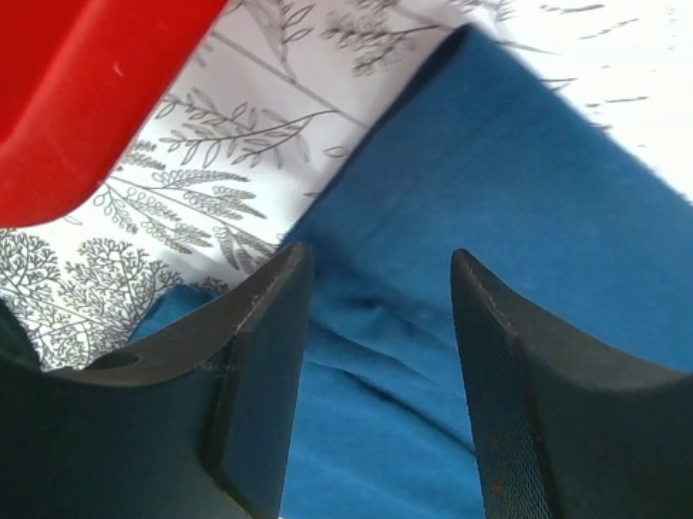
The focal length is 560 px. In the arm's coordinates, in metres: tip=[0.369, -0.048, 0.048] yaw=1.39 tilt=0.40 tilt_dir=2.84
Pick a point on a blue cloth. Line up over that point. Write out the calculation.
Blue cloth: pixel (480, 162)
Spot straight below the gripper: (372, 209)
Error right in the image ~ 0.032 m
Error up in the image ~ 0.017 m
Image right, in the arm's axes = (cos(yaw), sin(yaw)) = (cos(1.39), sin(1.39)) = (0.180, 0.984)
Image up, in the arm's axes = (-sin(yaw), cos(yaw)) = (-0.984, 0.180)
Move = error right * image right + error up * image up = 0.032 * (0.180, 0.984) + 0.017 * (-0.984, 0.180) = (-0.011, 0.035) m
New position = tip + move = (0.369, -0.048) + (-0.011, 0.035) = (0.358, -0.013) m
Length of the move = sqrt((-0.011)**2 + 0.035**2) = 0.037 m
Lined up before moving (within 0.02 m)? 0.037 >= 0.02, so no
